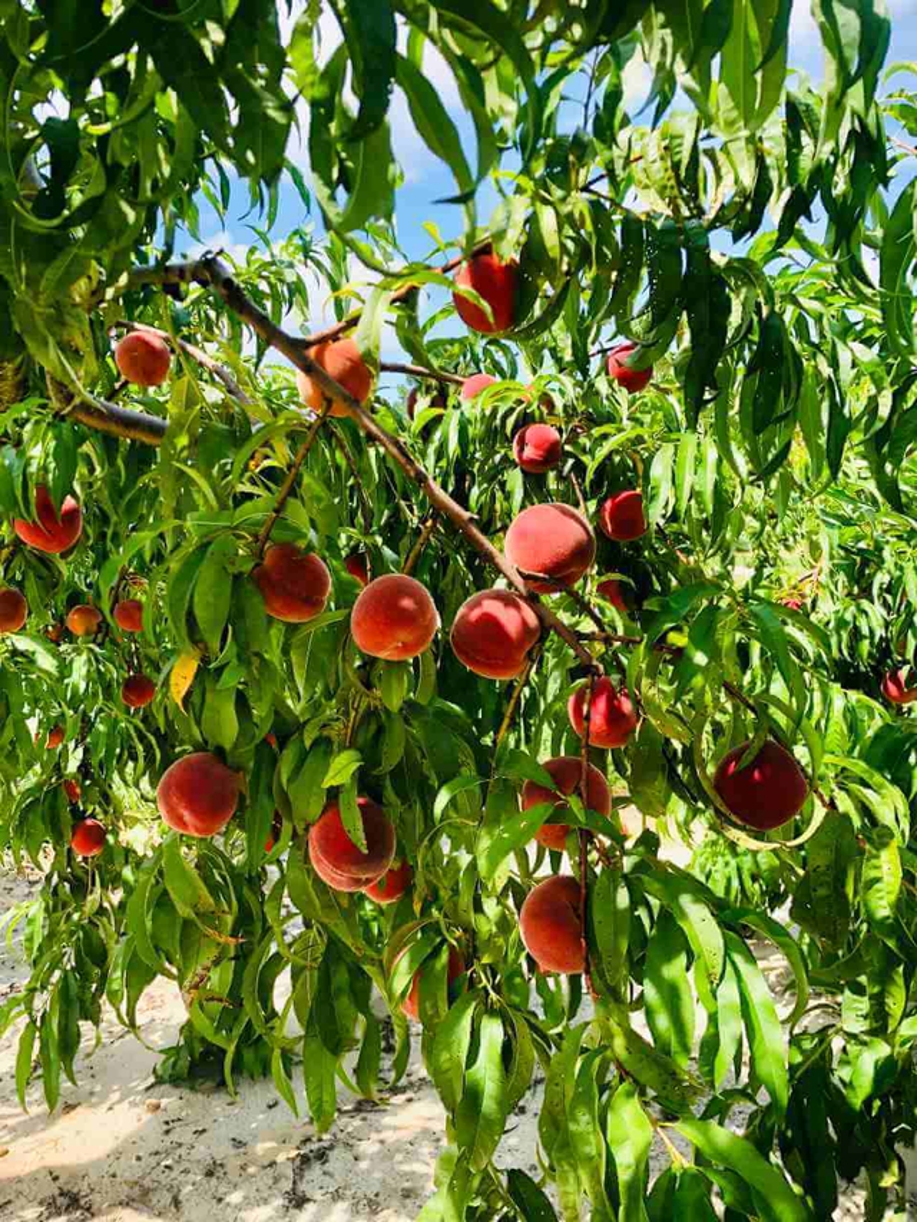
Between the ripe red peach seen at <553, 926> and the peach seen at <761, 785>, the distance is 214 mm.
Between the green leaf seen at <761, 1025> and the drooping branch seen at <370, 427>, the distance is 515 mm.
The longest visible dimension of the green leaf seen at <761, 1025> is 121 mm.
